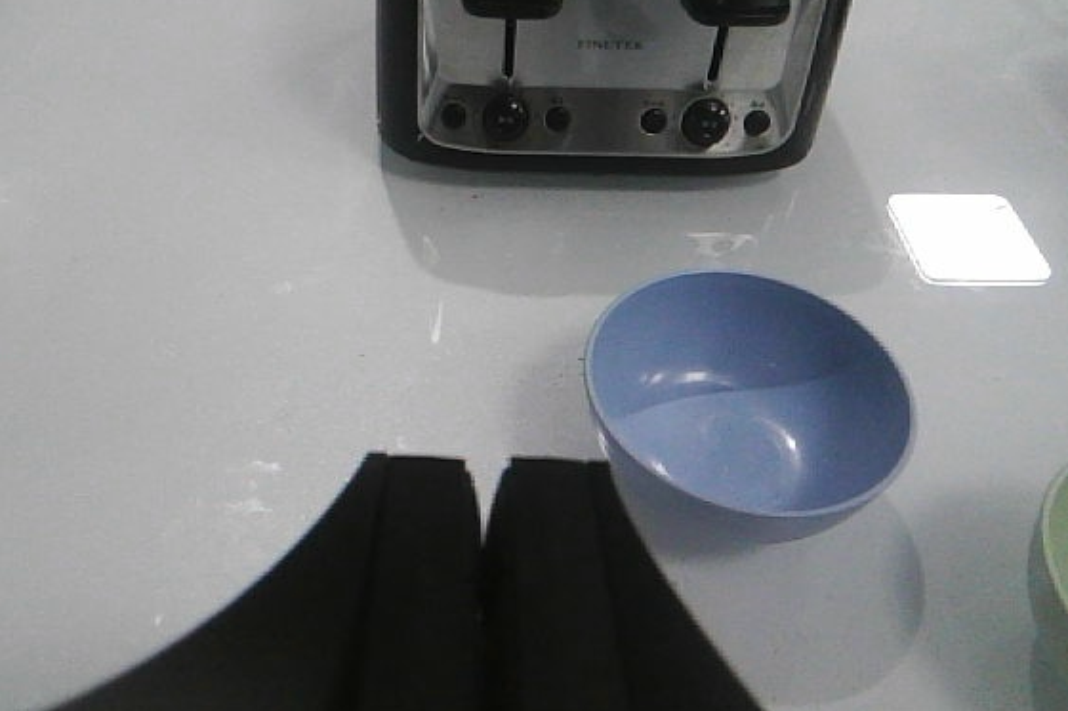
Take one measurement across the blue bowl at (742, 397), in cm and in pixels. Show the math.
Actual size ~ 13.3 cm
Opposite edges: (586, 367), (913, 422)
Size in pixels = sqrt((913 - 586)**2 + (422 - 367)**2) = 332 px
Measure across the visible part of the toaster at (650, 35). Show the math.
Actual size ~ 25.1 cm
Opposite edges: (378, 35), (840, 35)
Size in pixels = 840 - 378 = 462 px
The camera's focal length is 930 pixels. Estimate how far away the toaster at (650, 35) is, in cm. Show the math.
Distance = focal length * actual size / size in pixels = 930 * 25.1 / 462 = 50.5 cm
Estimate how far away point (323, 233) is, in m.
0.53
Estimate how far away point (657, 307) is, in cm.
43.6
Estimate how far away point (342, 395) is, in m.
0.45
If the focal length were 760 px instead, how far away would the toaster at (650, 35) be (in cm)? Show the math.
Distance = focal length * actual size / size in pixels = 760 * 25.1 / 462 = 41.3 cm
